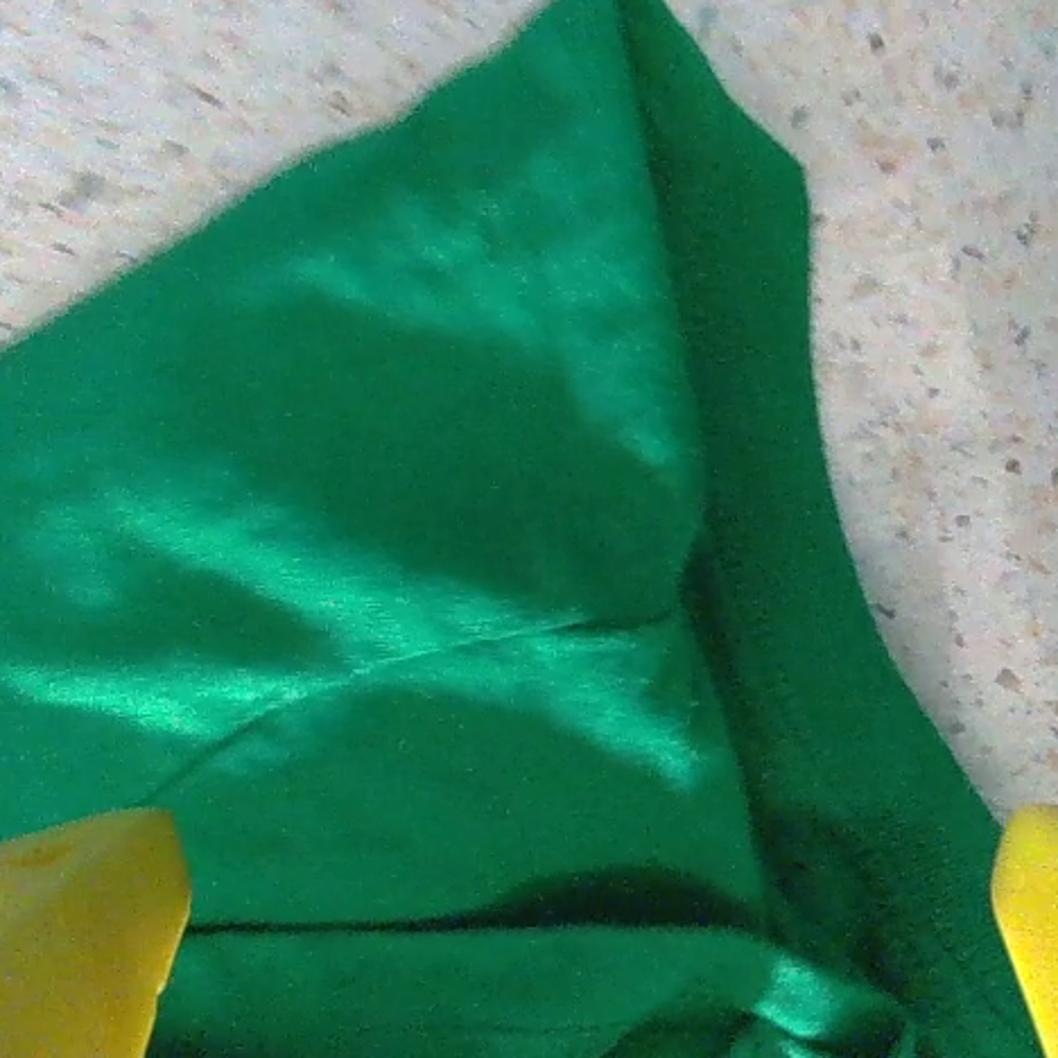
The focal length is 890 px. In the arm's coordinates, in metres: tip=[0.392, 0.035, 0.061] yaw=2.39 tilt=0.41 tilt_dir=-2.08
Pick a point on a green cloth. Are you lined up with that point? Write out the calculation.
Green cloth: at (358, 566)
Where the gripper would land: (612, 748)
Offset right in the picture ≈ -0.036 m
Offset up in the picture ≈ 0.027 m
Picture right, in the arm's axes = (cos(yaw), sin(yaw)) = (cos(2.39), sin(2.39)) = (-0.731, 0.683)
Picture up, in the arm's axes = (-sin(yaw), cos(yaw)) = (-0.683, -0.731)
Move = offset right · picture right + offset up · picture up = -0.036 · (-0.731, 0.683) + 0.027 · (-0.683, -0.731) = (0.008, -0.044) m
Target = tip + move = (0.392, 0.035) + (0.008, -0.044) = (0.400, -0.009) m
Length of the move = √(0.008² + (-0.044)²) = 0.045 m
Lined up (within 0.02 m)? 0.045 ≥ 0.02, so no
